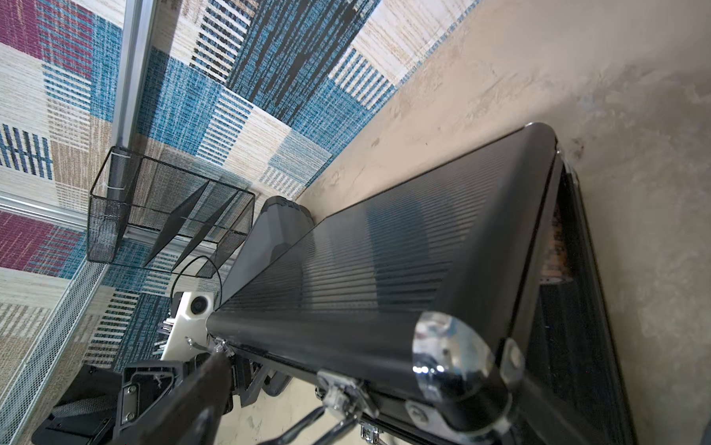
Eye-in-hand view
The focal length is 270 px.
the depth at the spot at pixel (x=202, y=413) (millimeters)?
84

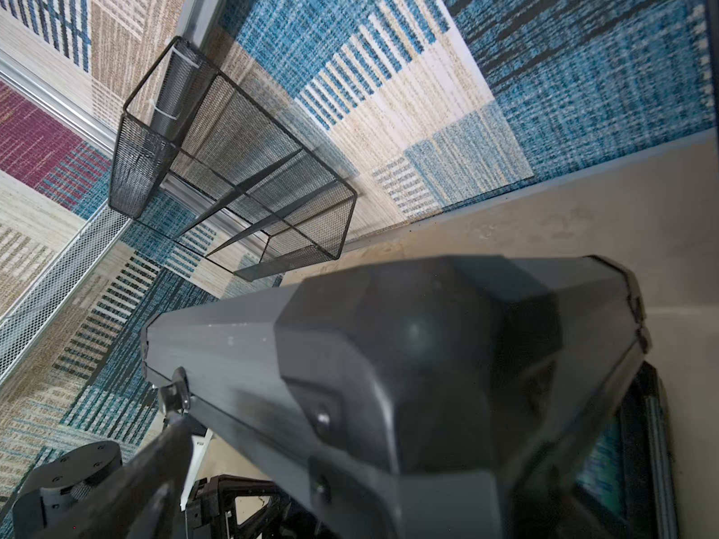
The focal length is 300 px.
the depth at the spot at pixel (x=552, y=119) (millimeters)?
337

